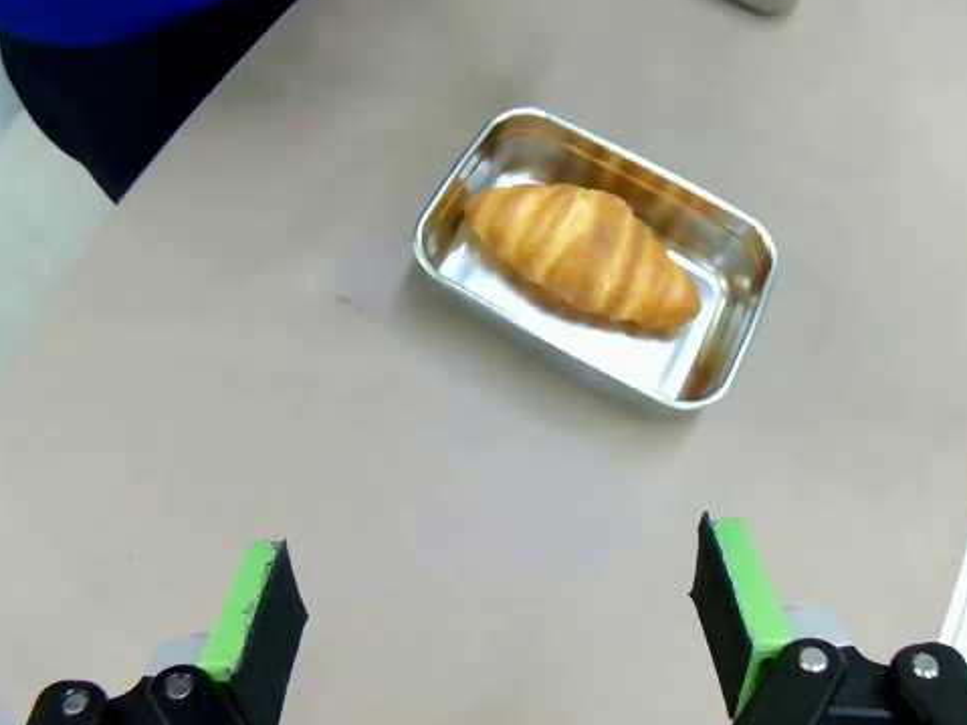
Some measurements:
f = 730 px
Please check if the golden croissant-shaped bread at pixel 572,241's width goes beyond 2 inches.
A. Yes
B. No
Answer: A.
